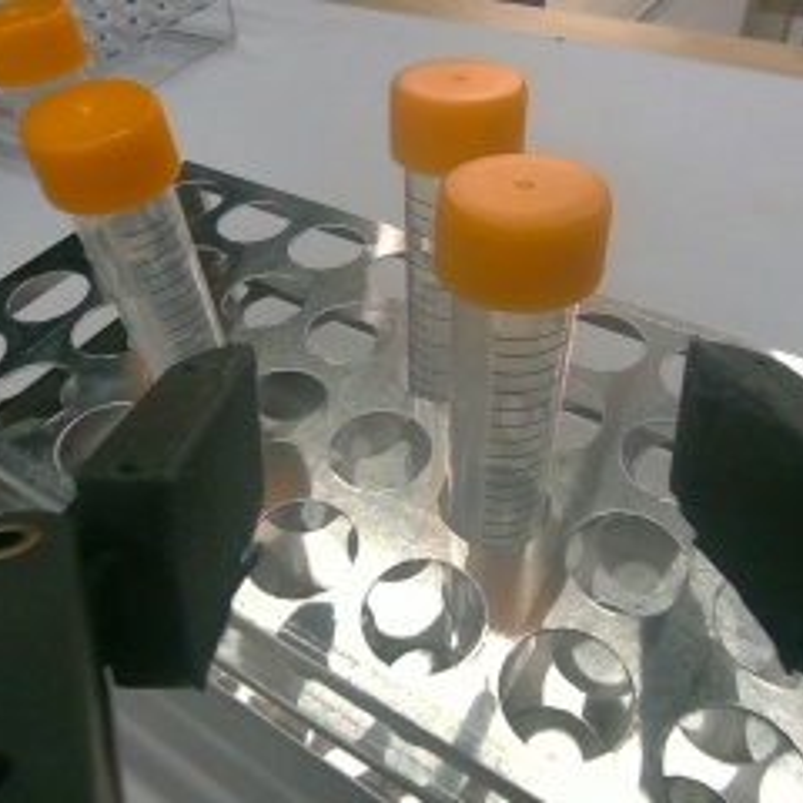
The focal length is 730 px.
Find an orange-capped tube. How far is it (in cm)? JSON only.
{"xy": [523, 205], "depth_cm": 8.1}
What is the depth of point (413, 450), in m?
0.14
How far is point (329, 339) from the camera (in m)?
0.16
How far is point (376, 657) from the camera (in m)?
0.11
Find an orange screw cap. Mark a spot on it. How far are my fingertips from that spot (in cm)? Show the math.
Where the fingertips would meet: pixel (475, 443), depth ~ 11.2 cm
Orange screw cap: pixel (95, 135), depth ~ 10.1 cm
Ahead = object depth - fingertip depth = 10.1 - 11.2 = -1.1 cm
Right of the fingertips ~ -5.4 cm
Down from the fingertips ~ -4.4 cm
Distance = sqrt(ahead**2 + right**2 + down**2) = sqrt((-1.1)**2 + (-5.4)**2 + (-4.4)**2) = 7.1 cm
